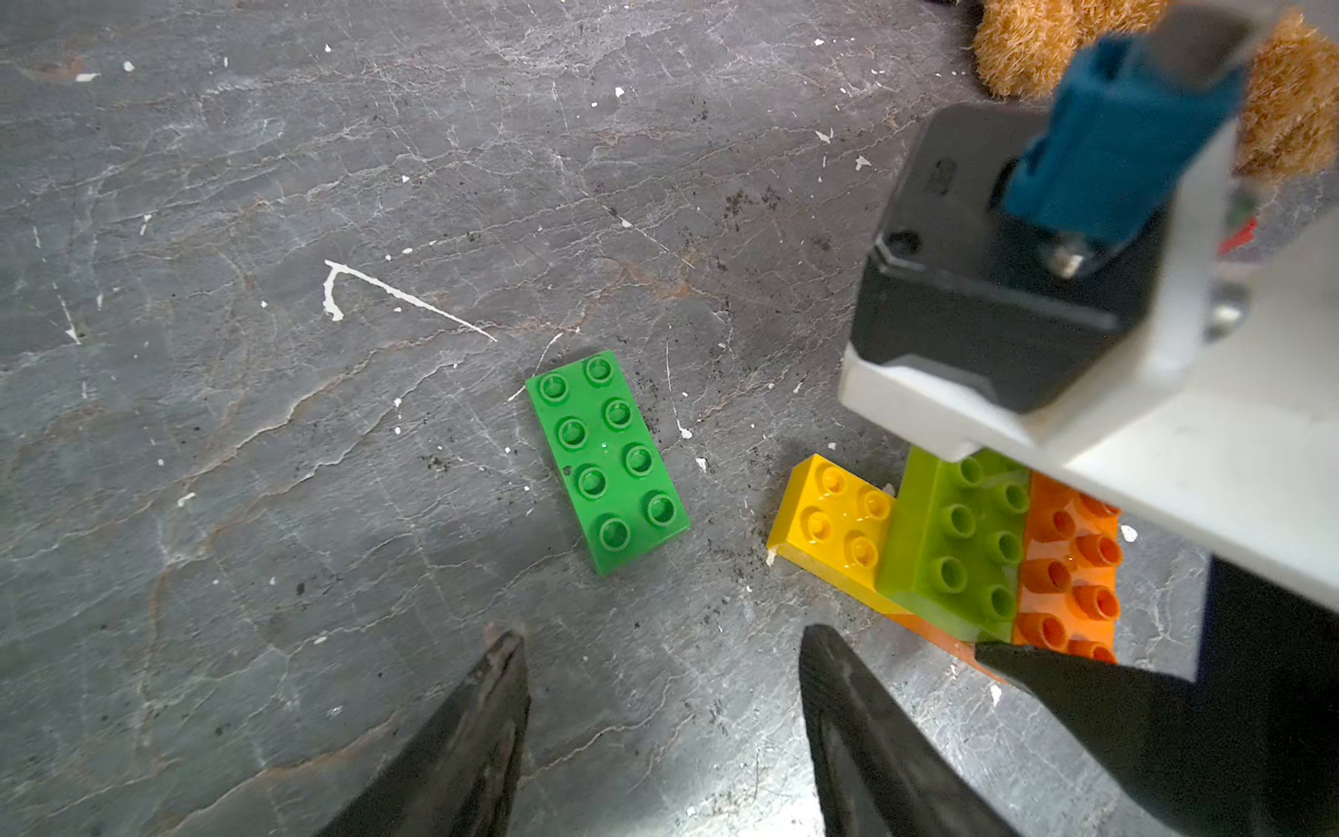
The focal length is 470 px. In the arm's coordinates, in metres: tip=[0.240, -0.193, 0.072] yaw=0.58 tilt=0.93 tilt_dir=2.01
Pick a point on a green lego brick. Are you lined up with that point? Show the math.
Green lego brick: at (611, 466)
Going straight down, the gripper lands at: (634, 654)
Offset right in the picture ≈ -0.011 m
Offset up in the picture ≈ 0.051 m
Picture right, in the arm's axes = (cos(yaw), sin(yaw)) = (cos(0.58), sin(0.58)) = (0.836, 0.548)
Picture up, in the arm's axes = (-sin(yaw), cos(yaw)) = (-0.548, 0.836)
Move = offset right × picture right + offset up × picture up = -0.011 × (0.836, 0.548) + 0.051 × (-0.548, 0.836) = (-0.037, 0.037) m
New position = tip + move = (0.240, -0.193) + (-0.037, 0.037) = (0.203, -0.156) m
Distance to move = √((-0.037)² + 0.037²) = 0.052 m
Lined up (within 0.02 m)? 0.052 ≥ 0.02, so no
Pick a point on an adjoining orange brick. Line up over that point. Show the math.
Adjoining orange brick: at (1067, 573)
Going straight down, the gripper lands at: (634, 654)
Offset right in the picture ≈ 0.133 m
Offset up in the picture ≈ 0.020 m
Picture right, in the arm's axes = (cos(yaw), sin(yaw)) = (cos(0.58), sin(0.58)) = (0.836, 0.548)
Picture up, in the arm's axes = (-sin(yaw), cos(yaw)) = (-0.548, 0.836)
Move = offset right × picture right + offset up × picture up = 0.133 × (0.836, 0.548) + 0.020 × (-0.548, 0.836) = (0.100, 0.090) m
New position = tip + move = (0.240, -0.193) + (0.100, 0.090) = (0.340, -0.103) m
Distance to move = √(0.100² + 0.090²) = 0.135 m
Already lined up (within 0.02 m)? 0.135 ≥ 0.02, so no
